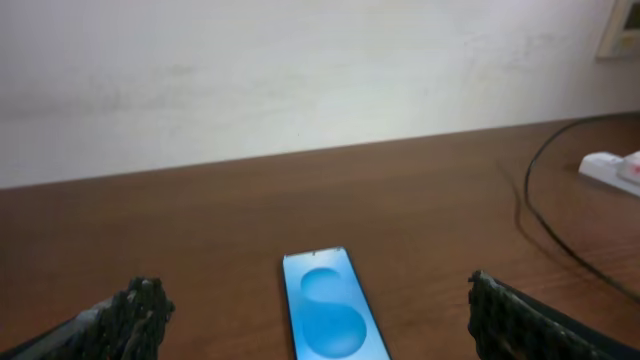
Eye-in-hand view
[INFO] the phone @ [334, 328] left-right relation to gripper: Right
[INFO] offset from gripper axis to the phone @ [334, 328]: Right: 1 centimetre / down: 17 centimetres
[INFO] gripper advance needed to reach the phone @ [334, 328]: 13 centimetres
